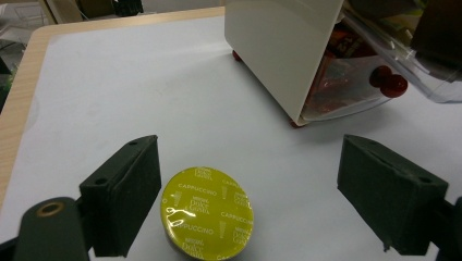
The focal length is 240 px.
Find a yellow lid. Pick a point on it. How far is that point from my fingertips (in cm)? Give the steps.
Where the fingertips would meet: at (252, 144), depth ≈ 11.2 cm
Yellow lid: at (206, 209), depth ≈ 12.6 cm
Ahead = object depth − fingertip depth = 12.6 − 11.2 = 1.4 cm
Right of the fingertips ≈ -2.3 cm
Down from the fingertips ≈ 3.6 cm
Straight-line distance = √(ahead² + right² + down²) = √(1.4² + (-2.3)² + 3.6²) = 4.5 cm
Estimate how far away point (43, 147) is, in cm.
19.1
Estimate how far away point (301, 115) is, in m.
0.191
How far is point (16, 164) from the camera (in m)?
0.181
